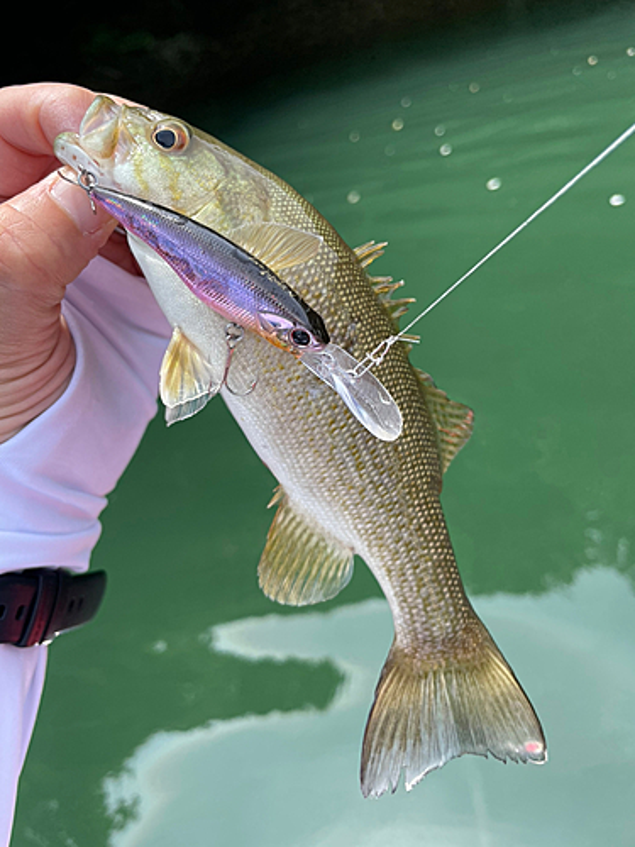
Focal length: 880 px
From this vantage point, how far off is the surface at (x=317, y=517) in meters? 0.393 m
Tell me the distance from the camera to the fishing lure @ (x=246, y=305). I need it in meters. 0.283 m
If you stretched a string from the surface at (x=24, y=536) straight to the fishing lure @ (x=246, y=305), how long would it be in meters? 0.182 m
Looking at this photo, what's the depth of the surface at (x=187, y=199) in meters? 0.348 m
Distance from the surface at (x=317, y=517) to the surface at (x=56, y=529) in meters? 0.127 m
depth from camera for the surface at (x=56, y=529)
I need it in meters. 0.417 m
